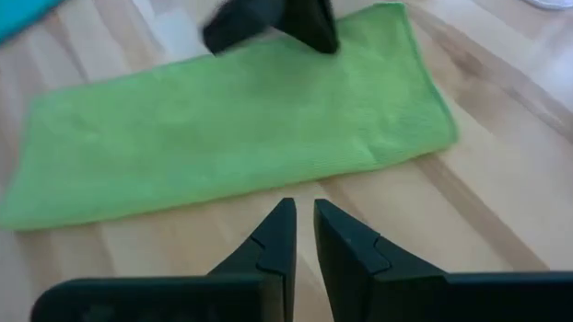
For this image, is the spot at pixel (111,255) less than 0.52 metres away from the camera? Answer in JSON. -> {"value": true}
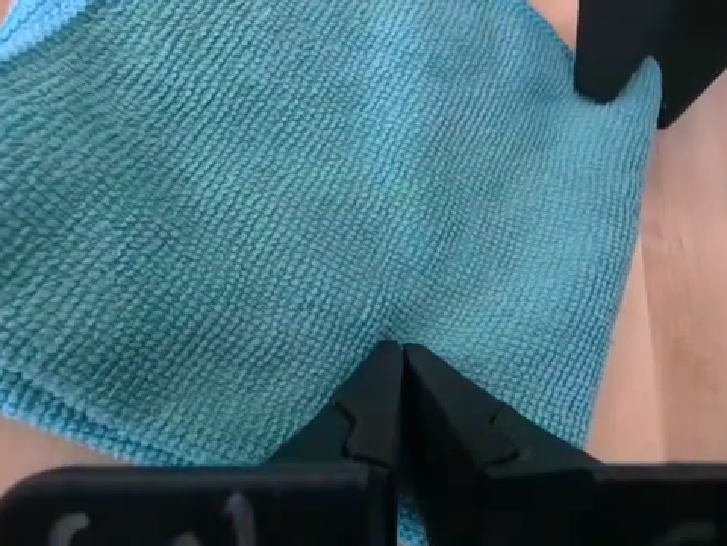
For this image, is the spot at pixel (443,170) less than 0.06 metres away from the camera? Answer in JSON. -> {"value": false}
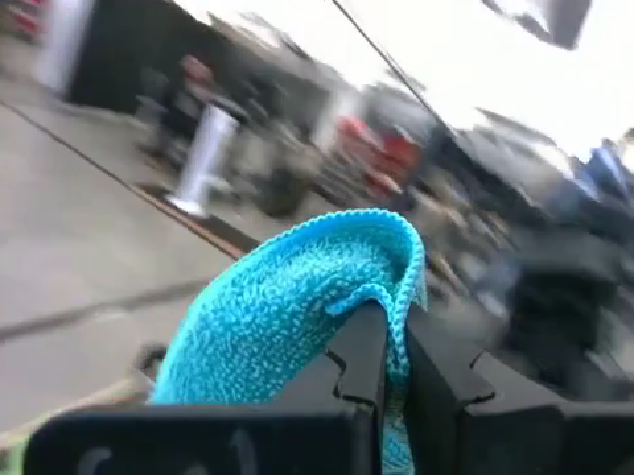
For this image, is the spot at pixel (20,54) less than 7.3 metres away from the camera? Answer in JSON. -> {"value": true}
